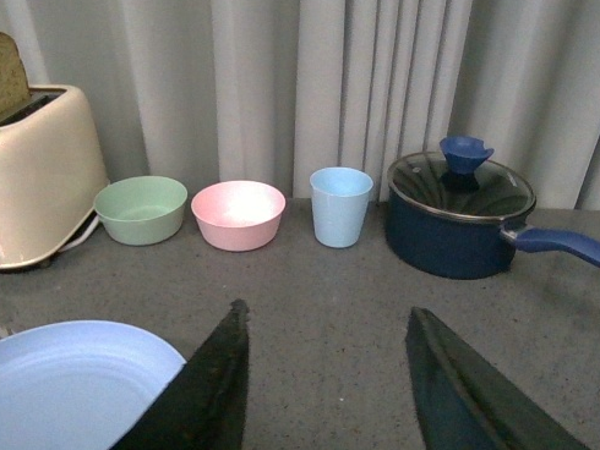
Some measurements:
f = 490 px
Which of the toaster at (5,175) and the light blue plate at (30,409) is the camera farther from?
Between the toaster at (5,175) and the light blue plate at (30,409), the one lying at greater depth is the toaster.
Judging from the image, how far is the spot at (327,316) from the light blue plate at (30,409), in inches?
The estimated distance from the light blue plate at (30,409) to the spot at (327,316) is 11.0 inches.
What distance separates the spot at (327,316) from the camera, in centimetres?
The camera sees the spot at (327,316) at a depth of 51.0 centimetres.
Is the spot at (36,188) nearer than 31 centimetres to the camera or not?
nope
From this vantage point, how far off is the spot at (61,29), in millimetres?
From the lens, the spot at (61,29) is about 617 millimetres away.
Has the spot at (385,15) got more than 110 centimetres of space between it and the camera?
nope
